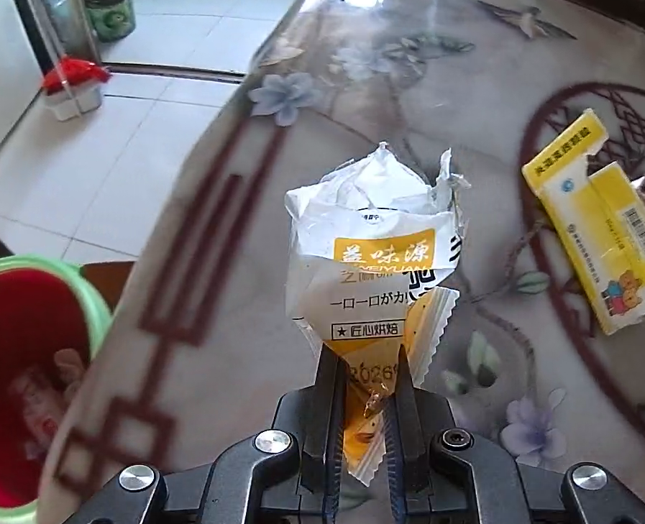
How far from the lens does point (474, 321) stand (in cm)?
24.7

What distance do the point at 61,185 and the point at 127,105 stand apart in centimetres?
38.1

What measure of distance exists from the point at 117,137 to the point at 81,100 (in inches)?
9.32

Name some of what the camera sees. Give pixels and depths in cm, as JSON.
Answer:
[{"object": "snack wrapper", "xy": [372, 268], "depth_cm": 8.2}, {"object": "red bin", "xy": [3, 378], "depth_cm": 39.0}, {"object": "table", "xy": [239, 225], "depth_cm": 27.5}]

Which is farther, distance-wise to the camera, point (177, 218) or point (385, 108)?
point (385, 108)

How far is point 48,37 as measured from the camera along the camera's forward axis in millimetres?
1077

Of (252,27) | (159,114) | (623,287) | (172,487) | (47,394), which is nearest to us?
(172,487)

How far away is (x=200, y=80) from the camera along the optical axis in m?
1.435

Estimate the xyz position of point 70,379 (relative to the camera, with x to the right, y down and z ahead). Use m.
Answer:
(-0.302, 0.142, 0.453)

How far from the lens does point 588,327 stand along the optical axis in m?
0.245

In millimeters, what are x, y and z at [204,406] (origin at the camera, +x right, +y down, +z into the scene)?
(-63, 77, 220)

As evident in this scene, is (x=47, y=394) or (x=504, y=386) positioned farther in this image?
(x=47, y=394)

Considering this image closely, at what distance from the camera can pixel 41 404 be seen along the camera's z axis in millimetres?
392

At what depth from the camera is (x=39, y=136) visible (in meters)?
1.307

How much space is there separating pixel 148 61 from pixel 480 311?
1.677 meters

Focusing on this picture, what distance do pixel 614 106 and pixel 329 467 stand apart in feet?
1.497

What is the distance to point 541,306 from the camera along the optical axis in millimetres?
252

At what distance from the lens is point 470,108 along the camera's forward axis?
0.338 metres
